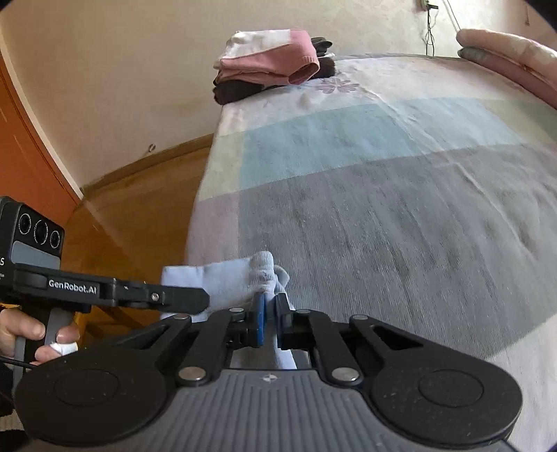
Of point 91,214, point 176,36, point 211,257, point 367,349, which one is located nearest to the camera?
point 367,349

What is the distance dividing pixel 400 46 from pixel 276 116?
51.05 inches

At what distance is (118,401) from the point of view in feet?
0.137

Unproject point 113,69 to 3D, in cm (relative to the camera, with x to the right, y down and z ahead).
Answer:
(-88.3, -95.3, 102.4)

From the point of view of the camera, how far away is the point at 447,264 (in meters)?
0.172

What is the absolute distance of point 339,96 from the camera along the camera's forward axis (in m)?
0.438

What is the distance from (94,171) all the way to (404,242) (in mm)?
1933

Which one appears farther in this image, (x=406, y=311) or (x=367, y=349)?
(x=406, y=311)

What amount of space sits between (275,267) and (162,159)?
1.559m

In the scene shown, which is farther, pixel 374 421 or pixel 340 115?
pixel 340 115

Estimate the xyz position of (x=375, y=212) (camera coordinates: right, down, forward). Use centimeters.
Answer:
(9.8, -2.5, 22.7)

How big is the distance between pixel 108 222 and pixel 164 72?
901 millimetres

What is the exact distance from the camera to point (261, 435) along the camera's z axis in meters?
0.039

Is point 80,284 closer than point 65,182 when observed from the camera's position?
Yes

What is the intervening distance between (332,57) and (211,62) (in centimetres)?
88.2

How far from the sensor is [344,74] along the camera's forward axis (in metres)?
0.536

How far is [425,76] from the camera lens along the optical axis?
46.1cm

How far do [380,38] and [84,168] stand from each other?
2.071 meters

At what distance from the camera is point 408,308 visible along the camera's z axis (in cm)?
16.2

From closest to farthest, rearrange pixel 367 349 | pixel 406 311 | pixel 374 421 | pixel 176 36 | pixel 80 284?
pixel 374 421 < pixel 367 349 < pixel 80 284 < pixel 406 311 < pixel 176 36

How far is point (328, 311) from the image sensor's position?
17.9cm

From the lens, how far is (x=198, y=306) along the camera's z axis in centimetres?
17.0

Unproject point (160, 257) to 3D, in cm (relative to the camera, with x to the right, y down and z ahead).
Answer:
(-45.1, 7.5, 99.4)
